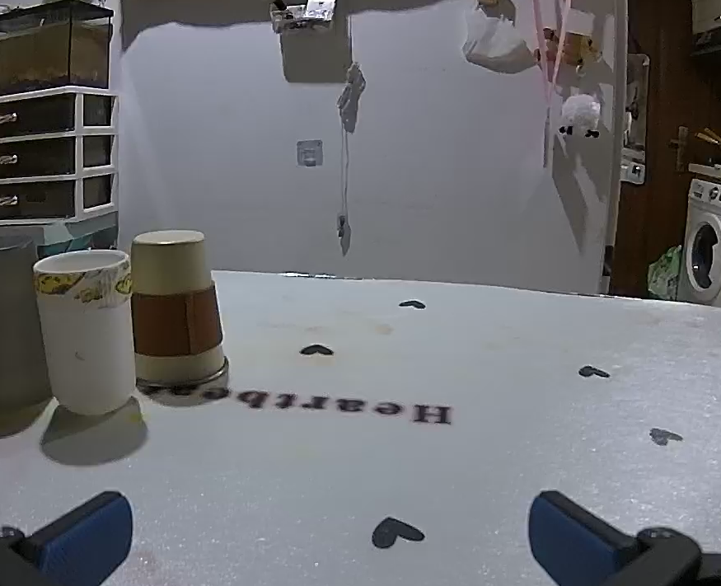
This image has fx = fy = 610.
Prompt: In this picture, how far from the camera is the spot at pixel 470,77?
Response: 124.5 centimeters.

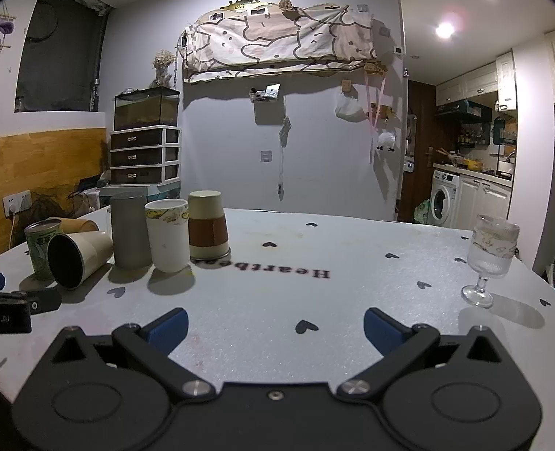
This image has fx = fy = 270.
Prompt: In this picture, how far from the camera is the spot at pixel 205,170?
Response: 138.6 centimeters.

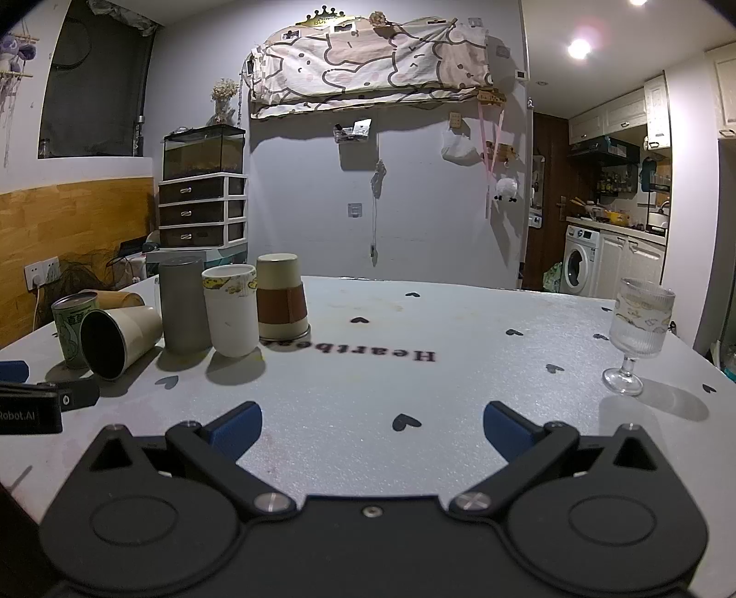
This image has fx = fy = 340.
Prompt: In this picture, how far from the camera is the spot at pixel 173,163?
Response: 113.0 centimeters.

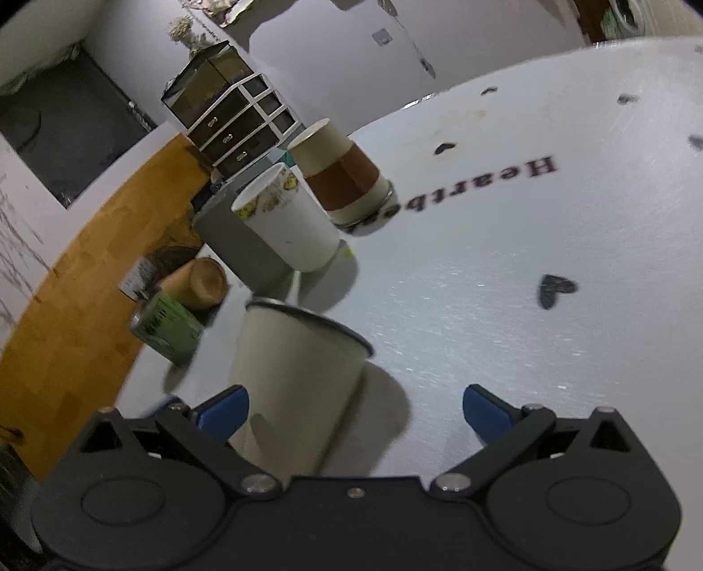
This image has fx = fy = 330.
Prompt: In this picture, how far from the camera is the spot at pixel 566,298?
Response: 15.7 centimeters.

